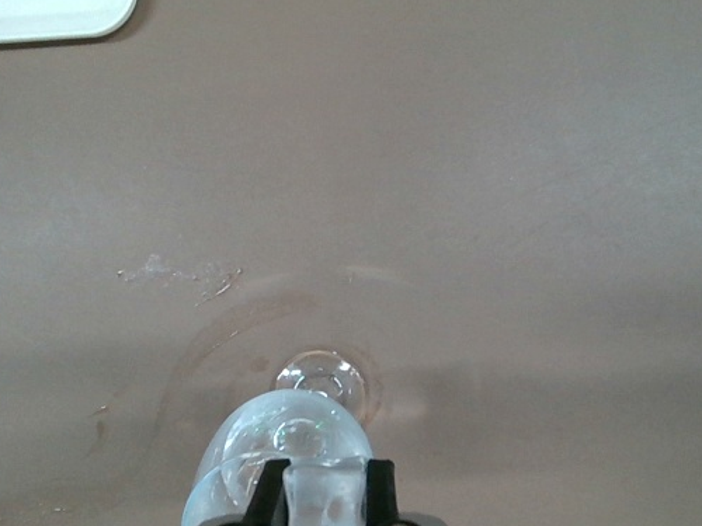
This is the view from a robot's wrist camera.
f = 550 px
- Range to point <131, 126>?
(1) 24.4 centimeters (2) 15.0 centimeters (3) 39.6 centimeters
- (3)
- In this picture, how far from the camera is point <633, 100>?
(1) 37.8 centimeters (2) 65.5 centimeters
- (1)
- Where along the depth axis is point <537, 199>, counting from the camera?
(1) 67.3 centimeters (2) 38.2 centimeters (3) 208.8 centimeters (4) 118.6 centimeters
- (2)
